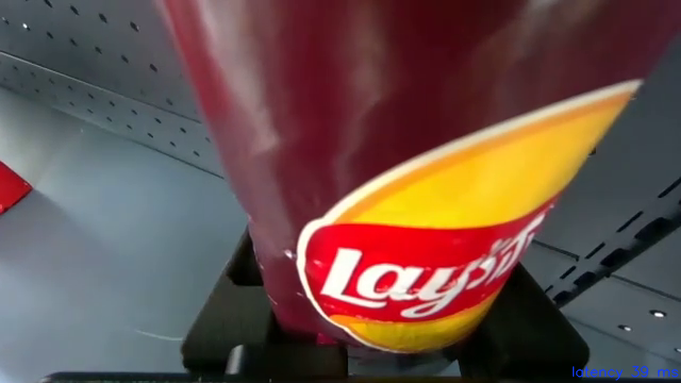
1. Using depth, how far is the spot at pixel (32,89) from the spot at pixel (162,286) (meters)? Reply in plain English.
A straight line from the spot at pixel (32,89) to the spot at pixel (162,286) would be 0.279 m long.
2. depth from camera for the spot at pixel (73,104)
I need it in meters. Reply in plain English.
Seen from the camera, the spot at pixel (73,104) lies at a depth of 0.338 m.
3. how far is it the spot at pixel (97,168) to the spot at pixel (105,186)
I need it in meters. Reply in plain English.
The vector from the spot at pixel (97,168) to the spot at pixel (105,186) has a length of 0.027 m.
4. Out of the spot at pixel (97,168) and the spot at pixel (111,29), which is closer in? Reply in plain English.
Of the two, the spot at pixel (97,168) and the spot at pixel (111,29), the one nearest the camera is the spot at pixel (111,29).
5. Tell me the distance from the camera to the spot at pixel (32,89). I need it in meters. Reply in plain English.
In camera coordinates, the spot at pixel (32,89) has a depth of 0.354 m.
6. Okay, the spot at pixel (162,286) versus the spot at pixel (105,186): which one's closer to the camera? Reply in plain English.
Comparing the spot at pixel (162,286) and the spot at pixel (105,186), the smaller distance from the camera belongs to the spot at pixel (162,286).
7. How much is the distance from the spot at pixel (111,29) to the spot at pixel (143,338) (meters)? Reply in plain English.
The estimated distance from the spot at pixel (143,338) to the spot at pixel (111,29) is 0.200 m.
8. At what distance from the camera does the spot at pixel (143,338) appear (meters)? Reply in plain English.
Relative to the camera, the spot at pixel (143,338) sits at a depth of 0.219 m.
